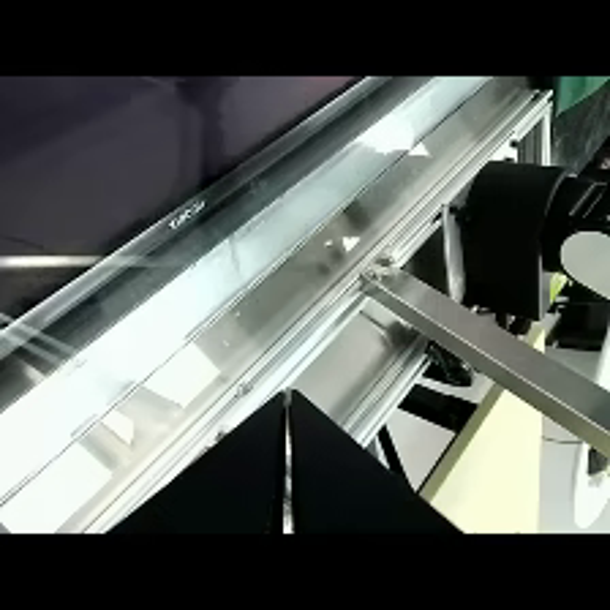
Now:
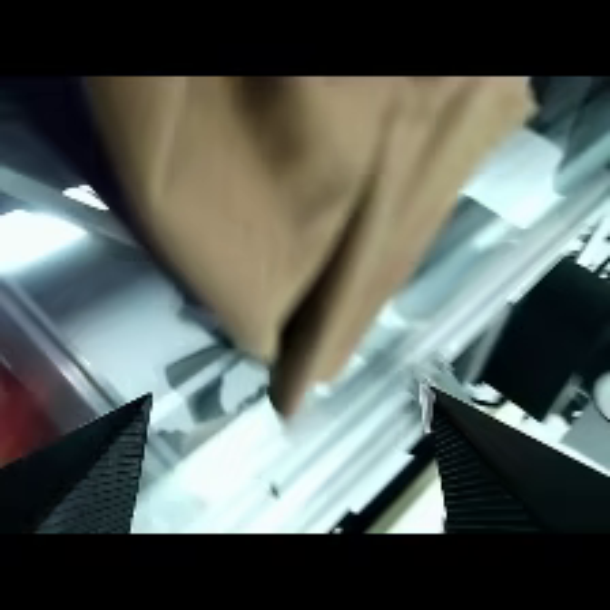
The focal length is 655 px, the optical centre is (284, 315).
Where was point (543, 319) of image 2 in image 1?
[490, 219]
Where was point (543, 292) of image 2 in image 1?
[482, 196]
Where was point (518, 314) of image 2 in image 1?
[469, 224]
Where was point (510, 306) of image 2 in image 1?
[455, 215]
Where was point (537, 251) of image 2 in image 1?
[465, 165]
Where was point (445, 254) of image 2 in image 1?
[339, 151]
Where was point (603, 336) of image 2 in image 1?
[544, 207]
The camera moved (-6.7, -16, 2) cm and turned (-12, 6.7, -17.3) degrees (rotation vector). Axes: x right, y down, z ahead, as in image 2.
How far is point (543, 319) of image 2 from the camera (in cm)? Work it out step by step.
In image 1: (490, 219)
Lens distortion: small
Corrected for the turn = (490, 219) rotated by (12, -6.7, 17.3) degrees = (456, 137)
Parallax in y = 137 − 319 = -182 px
Pixels from centre = 137 − 315 = -178 px
Depth = (focal length × move down − pixels from centre × move ahead) ÷ parallax = (655 × (-16) − (-178) × 2) ÷ (-182) = (-10480 − (-356)) ÷ (-182) = -10124 ÷ (-182) = 55.6 cm
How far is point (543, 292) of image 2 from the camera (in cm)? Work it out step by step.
In image 1: (482, 196)
Lens distortion: small
Corrected for the turn = (482, 196) rotated by (12, -6.7, 17.3) degrees = (457, 111)
Parallax in y = 111 − 292 = -181 px
Pixels from centre = 111 − 315 = -204 px
Depth = (focal length × move down − pixels from centre × move ahead) ÷ parallax = (655 × (-16) − (-204) × 2) ÷ (-181) = (-10480 − (-408)) ÷ (-181) = -10072 ÷ (-181) = 55.6 cm
